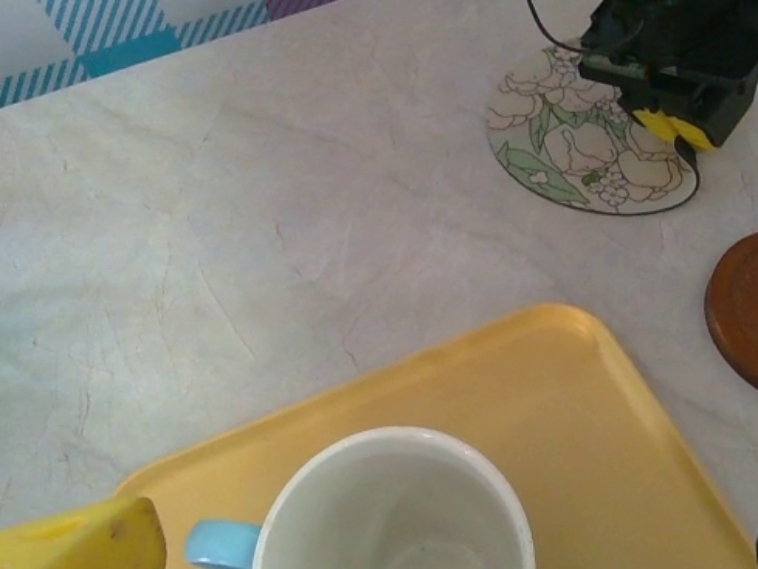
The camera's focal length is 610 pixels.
Input: Would you say the yellow tray at x=585, y=389 or the white cup at x=392, y=552 is closer to the gripper's fingertips?
A. the white cup
B. the yellow tray
Output: A
Input: Which way, up or down in the image, would the yellow tray at x=585, y=389 have to slide to end up at the floral coaster at x=560, y=141?
A. down
B. up
Output: B
Input: In terms of horizontal position, is the floral coaster at x=560, y=141 to the right of the gripper?
A. Yes
B. No
Output: A
Input: depth check: moving the white cup at x=392, y=552 to the floral coaster at x=560, y=141, does it go closer to the camera or farther from it?
A. farther
B. closer
Output: A
